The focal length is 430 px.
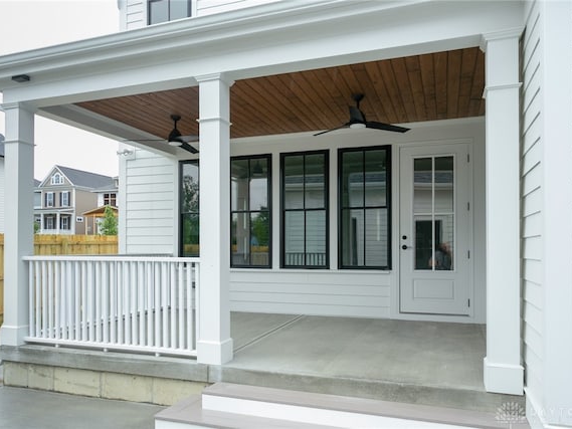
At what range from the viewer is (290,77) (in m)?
3.86

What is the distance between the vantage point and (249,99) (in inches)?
176

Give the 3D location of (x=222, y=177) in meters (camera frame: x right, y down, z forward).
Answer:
(-0.51, -0.30, 3.46)

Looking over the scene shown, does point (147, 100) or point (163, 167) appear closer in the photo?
point (147, 100)

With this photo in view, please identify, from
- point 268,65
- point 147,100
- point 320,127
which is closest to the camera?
point 268,65

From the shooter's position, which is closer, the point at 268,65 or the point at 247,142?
the point at 268,65

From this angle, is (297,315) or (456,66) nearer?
(456,66)

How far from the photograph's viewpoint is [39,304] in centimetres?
421

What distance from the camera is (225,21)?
127 inches

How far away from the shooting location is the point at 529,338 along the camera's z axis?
256 centimetres

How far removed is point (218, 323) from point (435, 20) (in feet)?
8.79

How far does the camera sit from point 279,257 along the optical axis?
5867 millimetres

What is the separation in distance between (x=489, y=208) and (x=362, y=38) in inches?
57.8

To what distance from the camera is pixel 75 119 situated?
486 cm

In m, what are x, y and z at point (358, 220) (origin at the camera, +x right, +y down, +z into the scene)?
(0.93, 0.08, 5.58)

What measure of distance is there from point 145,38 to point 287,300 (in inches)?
143

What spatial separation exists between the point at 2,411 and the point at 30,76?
292 cm

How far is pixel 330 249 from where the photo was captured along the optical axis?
5633 mm

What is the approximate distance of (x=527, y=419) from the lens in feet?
8.12

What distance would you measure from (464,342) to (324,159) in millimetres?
2841

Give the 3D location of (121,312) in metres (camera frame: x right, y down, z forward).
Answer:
(-1.46, 0.87, 3.85)

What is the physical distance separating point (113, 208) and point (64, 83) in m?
27.5

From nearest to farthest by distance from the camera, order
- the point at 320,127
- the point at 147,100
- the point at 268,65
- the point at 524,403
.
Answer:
the point at 524,403, the point at 268,65, the point at 147,100, the point at 320,127
